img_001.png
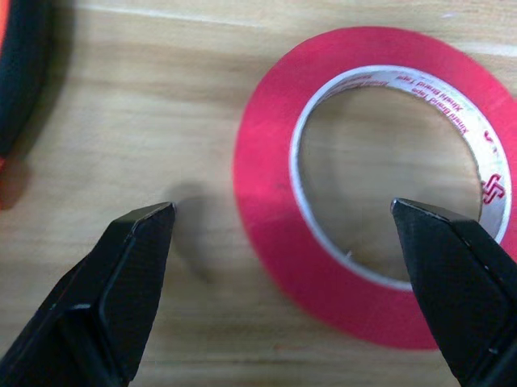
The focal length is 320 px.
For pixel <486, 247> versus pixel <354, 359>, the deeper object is pixel <354, 359>.
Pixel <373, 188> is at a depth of 114 mm.
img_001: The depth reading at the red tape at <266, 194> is 103 mm.
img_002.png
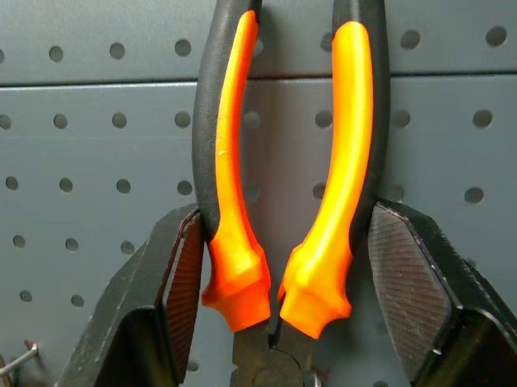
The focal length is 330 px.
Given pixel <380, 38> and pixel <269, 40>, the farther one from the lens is pixel <269, 40>.
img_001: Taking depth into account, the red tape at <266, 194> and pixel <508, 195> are 86 mm apart.
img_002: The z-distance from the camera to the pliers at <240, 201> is 86 mm.
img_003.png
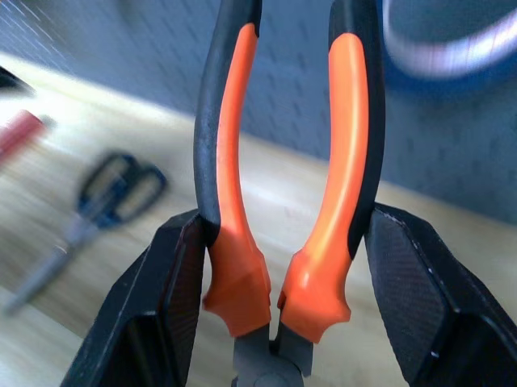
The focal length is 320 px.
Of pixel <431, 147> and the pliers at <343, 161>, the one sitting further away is pixel <431, 147>.
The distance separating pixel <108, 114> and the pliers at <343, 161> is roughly 378 mm.
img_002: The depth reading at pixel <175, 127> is 113 mm.
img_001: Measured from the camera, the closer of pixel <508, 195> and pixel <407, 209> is pixel <407, 209>.
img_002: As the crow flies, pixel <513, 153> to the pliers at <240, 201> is 88 mm.
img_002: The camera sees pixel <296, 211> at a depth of 111 mm.
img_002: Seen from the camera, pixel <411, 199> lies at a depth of 107 mm.
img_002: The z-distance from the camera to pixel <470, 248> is 109 mm.
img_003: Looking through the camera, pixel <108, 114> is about 392 mm away.
